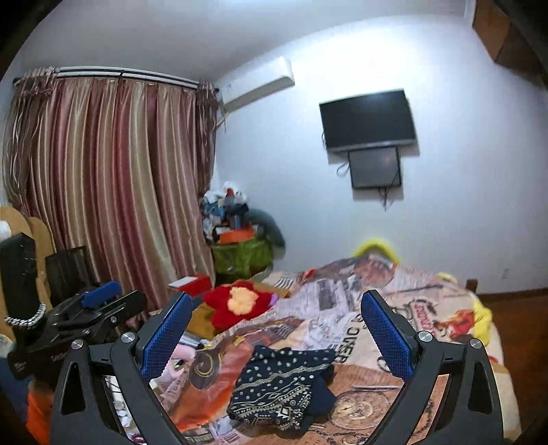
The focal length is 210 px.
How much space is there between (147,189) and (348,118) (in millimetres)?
1797

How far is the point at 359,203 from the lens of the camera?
62.67 inches

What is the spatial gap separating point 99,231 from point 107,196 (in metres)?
0.293

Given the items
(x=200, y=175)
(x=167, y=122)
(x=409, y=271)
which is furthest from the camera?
(x=200, y=175)

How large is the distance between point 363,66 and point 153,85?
2.050 meters

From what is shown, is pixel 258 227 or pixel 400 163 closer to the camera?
pixel 400 163

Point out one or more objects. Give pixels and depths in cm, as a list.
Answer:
- red plush flower (236, 303): 80.5 cm
- green-wrapped stand (241, 257): 178.1 cm
- orange box (236, 236): 175.9 cm

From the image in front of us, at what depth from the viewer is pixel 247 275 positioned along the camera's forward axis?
1.804 m

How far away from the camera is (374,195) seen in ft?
4.953

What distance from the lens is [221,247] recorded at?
6.165ft

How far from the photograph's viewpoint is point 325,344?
0.557m

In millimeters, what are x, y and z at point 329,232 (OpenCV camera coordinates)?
(464, 21, 1786)

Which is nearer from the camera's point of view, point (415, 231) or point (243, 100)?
point (415, 231)

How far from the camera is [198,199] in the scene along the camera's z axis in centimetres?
215.1

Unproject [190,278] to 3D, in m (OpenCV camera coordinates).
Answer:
(-0.585, 0.324, 1.325)

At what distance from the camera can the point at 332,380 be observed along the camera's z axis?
406 mm

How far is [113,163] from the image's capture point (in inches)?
51.98

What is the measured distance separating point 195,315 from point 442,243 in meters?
1.732
